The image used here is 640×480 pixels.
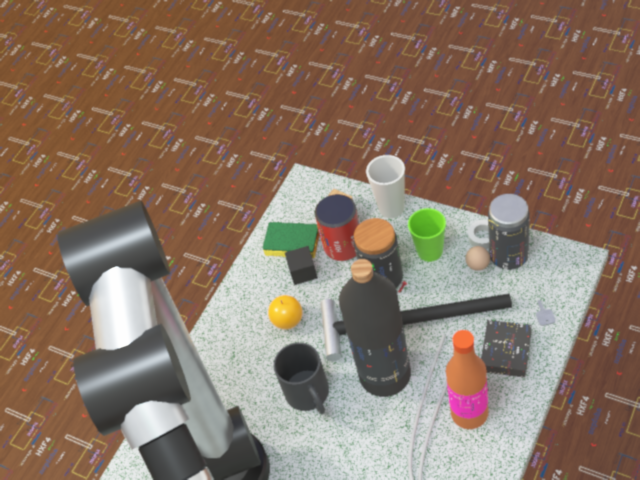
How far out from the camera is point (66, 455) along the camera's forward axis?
8.933ft

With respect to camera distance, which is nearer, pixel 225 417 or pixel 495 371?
pixel 225 417

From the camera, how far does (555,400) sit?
2.589m

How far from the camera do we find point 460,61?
3374 millimetres

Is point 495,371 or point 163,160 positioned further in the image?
point 163,160

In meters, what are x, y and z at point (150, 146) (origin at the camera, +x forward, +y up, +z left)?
(3.370, 0.317, 0.575)

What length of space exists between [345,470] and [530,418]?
303 mm

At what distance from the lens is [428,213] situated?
174.1 cm

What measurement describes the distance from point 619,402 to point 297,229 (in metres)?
1.176

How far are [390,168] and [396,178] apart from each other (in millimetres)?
25

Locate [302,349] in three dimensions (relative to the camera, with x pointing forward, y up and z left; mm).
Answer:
(1617, -178, 29)

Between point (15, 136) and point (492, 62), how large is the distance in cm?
168.0

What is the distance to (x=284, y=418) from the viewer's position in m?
1.634

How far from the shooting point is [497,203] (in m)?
1.652

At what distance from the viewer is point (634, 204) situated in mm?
2914

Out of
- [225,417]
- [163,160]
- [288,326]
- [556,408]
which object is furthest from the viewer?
[163,160]

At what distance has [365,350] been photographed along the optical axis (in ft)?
4.956
